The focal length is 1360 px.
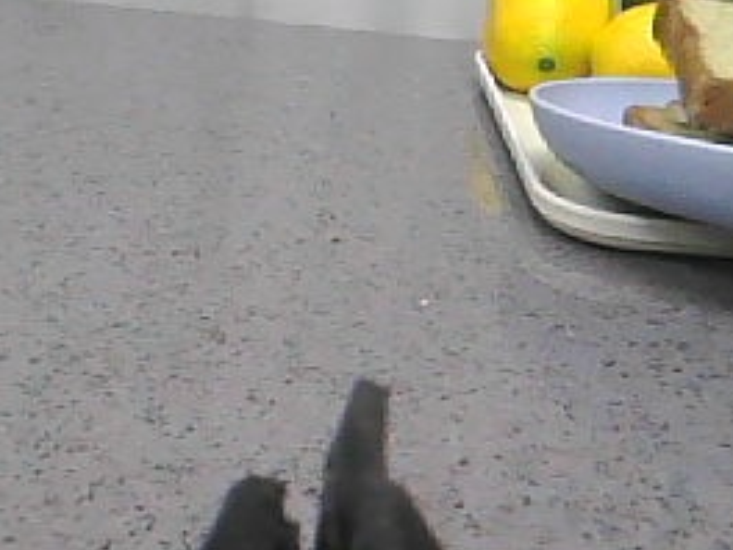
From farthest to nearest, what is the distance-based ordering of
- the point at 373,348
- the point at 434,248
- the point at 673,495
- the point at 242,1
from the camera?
the point at 242,1
the point at 434,248
the point at 373,348
the point at 673,495

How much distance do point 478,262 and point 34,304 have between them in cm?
14.4

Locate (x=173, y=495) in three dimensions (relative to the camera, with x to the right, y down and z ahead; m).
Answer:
(-0.042, 0.048, 0.295)

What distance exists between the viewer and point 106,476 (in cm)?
30.0

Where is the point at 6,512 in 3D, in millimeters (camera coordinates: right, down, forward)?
(-75, 49, 282)

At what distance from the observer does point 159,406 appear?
33.2cm

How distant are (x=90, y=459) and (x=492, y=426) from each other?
9.9cm

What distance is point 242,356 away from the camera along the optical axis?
361mm

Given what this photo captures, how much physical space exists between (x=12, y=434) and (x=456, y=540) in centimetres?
10.5

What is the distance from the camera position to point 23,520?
281 millimetres

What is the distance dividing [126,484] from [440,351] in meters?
0.111

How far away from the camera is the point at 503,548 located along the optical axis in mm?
290

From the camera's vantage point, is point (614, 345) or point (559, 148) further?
point (559, 148)

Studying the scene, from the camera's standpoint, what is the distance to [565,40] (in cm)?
61.7

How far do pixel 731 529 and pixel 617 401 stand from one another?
60 millimetres

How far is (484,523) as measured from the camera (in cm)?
29.8

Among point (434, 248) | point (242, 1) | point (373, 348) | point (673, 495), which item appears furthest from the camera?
point (242, 1)

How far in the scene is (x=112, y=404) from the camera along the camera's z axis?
33.0 cm

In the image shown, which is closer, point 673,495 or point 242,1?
point 673,495

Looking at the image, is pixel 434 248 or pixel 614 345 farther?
pixel 434 248

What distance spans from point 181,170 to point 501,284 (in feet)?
0.463

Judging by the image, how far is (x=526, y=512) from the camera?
0.997ft

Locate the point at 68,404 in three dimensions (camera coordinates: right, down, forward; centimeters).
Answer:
(-7.2, 3.1, 32.9)
